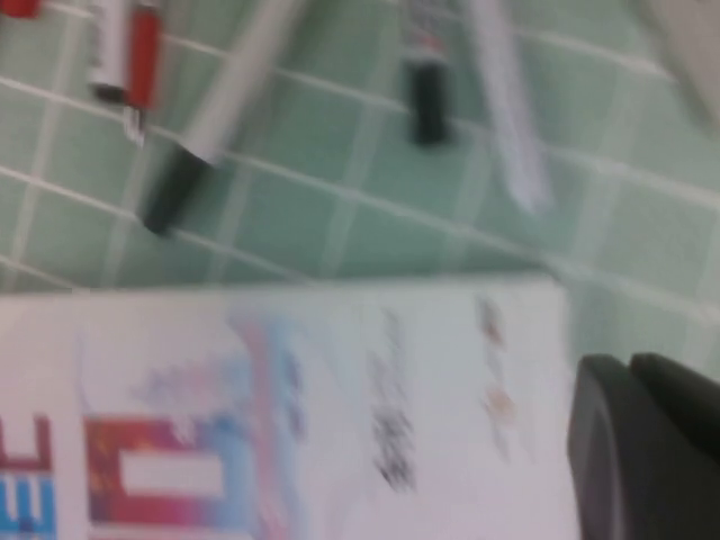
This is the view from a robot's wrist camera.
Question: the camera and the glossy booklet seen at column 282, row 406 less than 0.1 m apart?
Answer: no

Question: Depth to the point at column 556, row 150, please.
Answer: 273 mm

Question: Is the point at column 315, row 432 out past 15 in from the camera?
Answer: no

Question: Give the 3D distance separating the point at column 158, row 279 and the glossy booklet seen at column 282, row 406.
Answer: 84 mm

